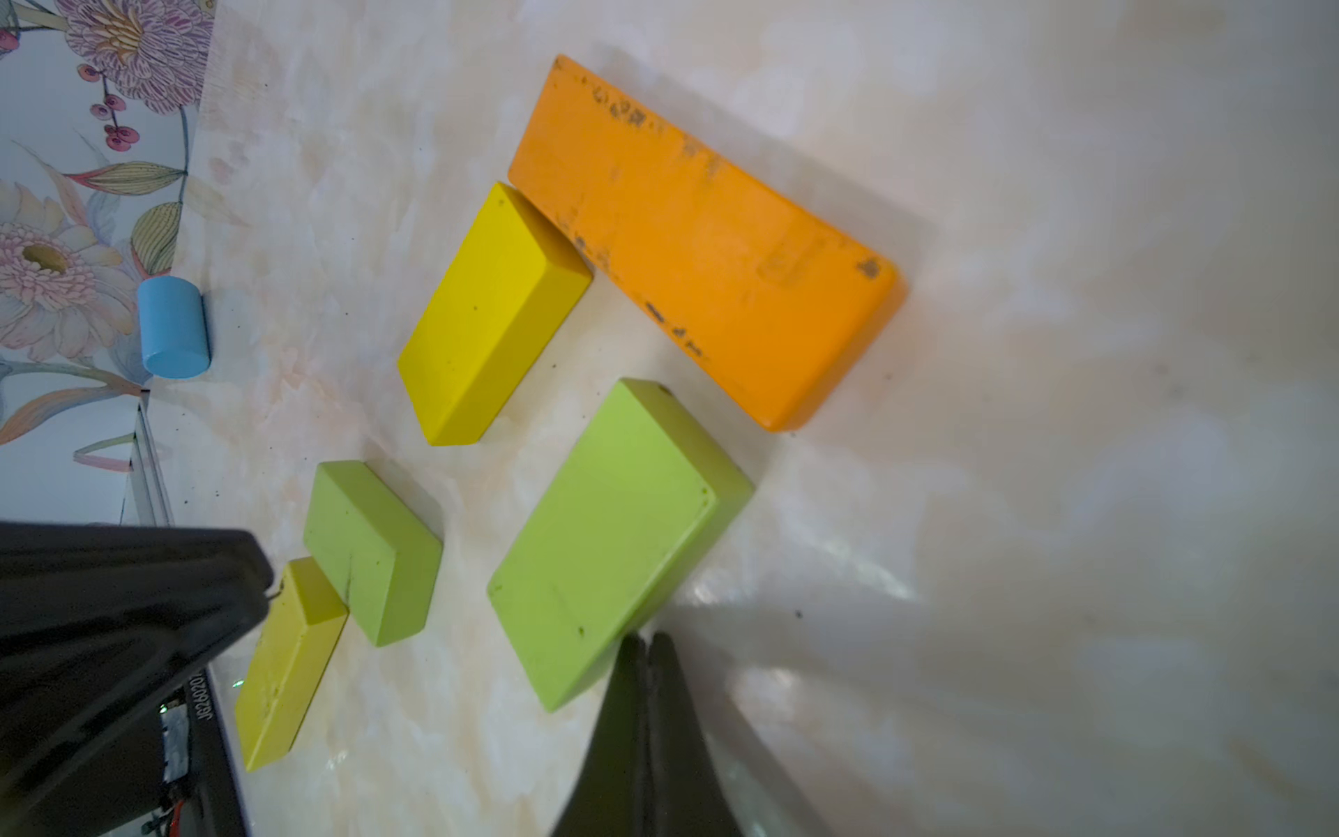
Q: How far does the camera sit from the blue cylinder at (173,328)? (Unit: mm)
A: 287
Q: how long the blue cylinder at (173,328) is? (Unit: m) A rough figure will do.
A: 0.06
